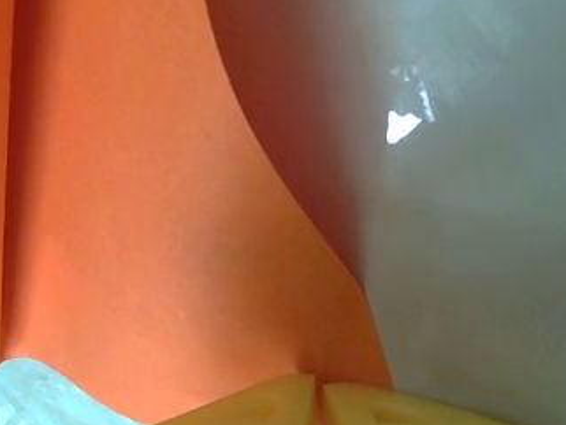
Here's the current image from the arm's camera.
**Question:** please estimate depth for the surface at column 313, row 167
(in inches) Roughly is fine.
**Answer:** 3 inches

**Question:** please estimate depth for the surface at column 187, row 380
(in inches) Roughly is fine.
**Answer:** 4 inches

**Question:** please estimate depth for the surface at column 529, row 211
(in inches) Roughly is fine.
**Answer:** 2 inches

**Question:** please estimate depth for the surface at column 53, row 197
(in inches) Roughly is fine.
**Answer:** 4 inches

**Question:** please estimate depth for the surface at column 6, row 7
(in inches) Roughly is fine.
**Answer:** 3 inches

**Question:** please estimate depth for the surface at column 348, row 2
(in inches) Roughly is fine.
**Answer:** 2 inches

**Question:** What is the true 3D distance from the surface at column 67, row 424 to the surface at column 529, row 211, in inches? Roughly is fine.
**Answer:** 5 inches

